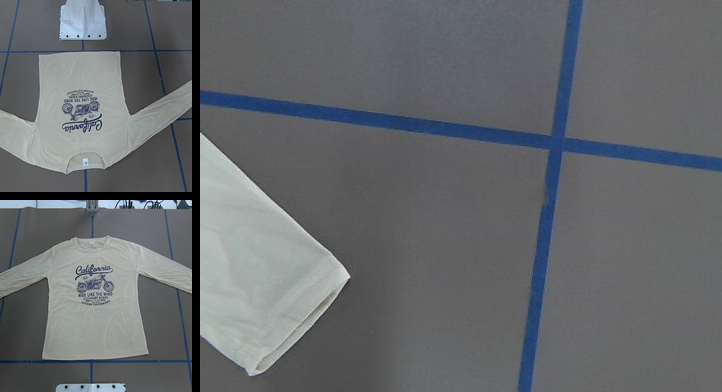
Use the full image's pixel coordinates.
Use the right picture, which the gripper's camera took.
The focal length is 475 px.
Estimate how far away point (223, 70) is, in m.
0.339
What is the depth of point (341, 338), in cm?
34.4
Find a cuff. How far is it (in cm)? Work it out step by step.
Position in the image: (283, 320)
Endpoints: (245, 369), (340, 263)
Span in the image = √((340 − 245)² + (369 − 263)²) = 142 px
Real span ≈ 9.8 cm
Distance = focal length × real span / span in the image = 475 × 9.8 / 142 = 32.8 cm
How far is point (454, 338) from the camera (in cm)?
34.4
